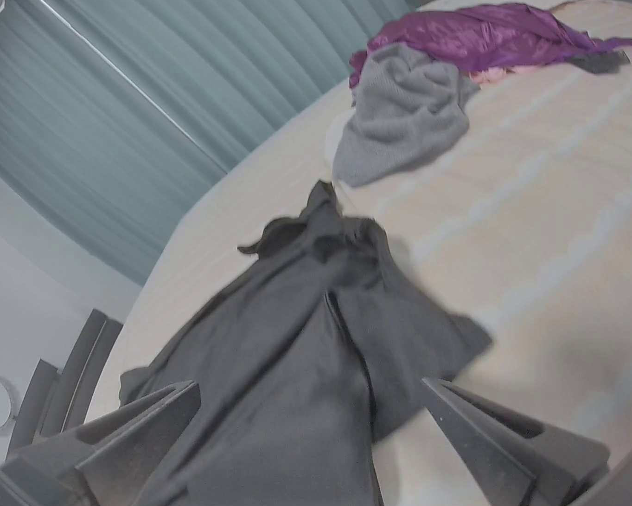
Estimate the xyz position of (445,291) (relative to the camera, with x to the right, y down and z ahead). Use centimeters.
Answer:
(8.7, 2.5, 14.9)

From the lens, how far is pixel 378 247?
16.9 centimetres

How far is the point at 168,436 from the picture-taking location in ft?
0.193

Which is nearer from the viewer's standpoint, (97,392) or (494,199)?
(494,199)

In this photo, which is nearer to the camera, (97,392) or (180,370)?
(180,370)

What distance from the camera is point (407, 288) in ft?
0.496

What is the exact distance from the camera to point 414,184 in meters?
0.233

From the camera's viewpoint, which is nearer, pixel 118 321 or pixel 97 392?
pixel 97 392

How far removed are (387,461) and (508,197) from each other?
201mm

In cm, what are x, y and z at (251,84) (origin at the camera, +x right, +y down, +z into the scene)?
(-36.2, -97.5, 119.9)

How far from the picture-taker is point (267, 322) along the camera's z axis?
0.227 metres

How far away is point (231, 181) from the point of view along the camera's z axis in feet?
3.128

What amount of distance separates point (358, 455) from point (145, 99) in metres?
1.822

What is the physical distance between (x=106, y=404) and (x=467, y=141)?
0.880m

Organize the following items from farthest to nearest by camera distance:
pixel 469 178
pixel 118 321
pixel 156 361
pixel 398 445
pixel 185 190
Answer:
1. pixel 118 321
2. pixel 185 190
3. pixel 156 361
4. pixel 469 178
5. pixel 398 445

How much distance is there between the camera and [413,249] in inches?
7.34

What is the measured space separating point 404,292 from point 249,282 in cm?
19.8

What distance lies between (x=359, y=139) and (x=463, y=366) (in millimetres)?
268

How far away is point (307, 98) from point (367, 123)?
1280 millimetres

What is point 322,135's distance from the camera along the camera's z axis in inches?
21.08

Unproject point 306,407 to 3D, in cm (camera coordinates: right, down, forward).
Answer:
(-0.6, 10.8, 14.9)

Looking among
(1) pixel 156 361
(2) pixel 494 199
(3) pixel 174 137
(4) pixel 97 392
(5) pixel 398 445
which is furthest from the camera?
(3) pixel 174 137

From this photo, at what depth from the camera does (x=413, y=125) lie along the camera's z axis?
0.221 m
